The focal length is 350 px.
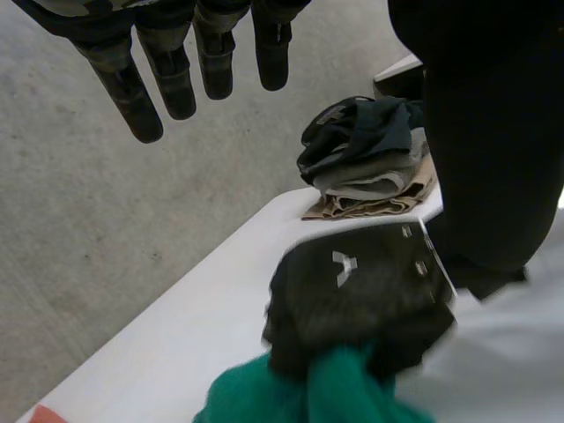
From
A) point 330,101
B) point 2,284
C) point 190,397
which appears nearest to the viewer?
point 190,397

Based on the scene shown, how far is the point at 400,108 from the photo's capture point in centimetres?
59.3

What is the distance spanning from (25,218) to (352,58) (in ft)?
4.688

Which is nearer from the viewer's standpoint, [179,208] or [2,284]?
[2,284]

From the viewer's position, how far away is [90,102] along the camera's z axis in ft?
2.171

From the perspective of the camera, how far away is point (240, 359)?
0.427 metres

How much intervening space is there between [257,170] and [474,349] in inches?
30.52

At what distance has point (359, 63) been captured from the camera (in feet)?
5.257

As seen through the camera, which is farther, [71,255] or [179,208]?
[179,208]

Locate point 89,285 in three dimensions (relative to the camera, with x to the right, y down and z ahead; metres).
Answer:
(-0.352, 0.130, 0.625)

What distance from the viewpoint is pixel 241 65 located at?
0.994 metres

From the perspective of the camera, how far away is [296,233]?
2.328 ft

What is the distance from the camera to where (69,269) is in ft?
1.979

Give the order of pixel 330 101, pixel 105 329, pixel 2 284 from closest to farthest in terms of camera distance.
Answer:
pixel 2 284 → pixel 105 329 → pixel 330 101

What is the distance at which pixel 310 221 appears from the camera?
0.735 meters

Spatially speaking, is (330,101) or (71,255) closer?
(71,255)

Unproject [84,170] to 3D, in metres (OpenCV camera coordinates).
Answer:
(-0.370, -0.082, 0.640)

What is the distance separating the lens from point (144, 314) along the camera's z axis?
67.7 cm

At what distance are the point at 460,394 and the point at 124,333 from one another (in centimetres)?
57.1

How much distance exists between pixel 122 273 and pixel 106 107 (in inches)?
13.10

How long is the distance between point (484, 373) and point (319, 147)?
17.95 inches

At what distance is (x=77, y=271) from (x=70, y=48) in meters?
0.417

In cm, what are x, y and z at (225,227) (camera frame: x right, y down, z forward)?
(-14.7, 3.4, 88.5)
